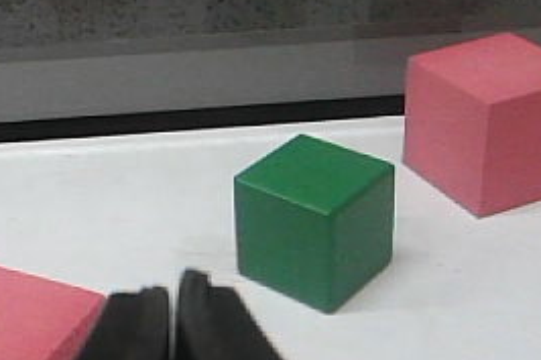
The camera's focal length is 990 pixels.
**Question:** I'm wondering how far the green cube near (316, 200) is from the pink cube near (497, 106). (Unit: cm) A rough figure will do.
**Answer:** 10 cm

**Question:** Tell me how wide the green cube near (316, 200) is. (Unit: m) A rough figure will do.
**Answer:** 0.07 m

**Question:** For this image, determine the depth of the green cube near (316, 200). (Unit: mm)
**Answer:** 384 mm

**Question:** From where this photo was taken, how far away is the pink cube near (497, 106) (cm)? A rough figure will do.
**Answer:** 43 cm

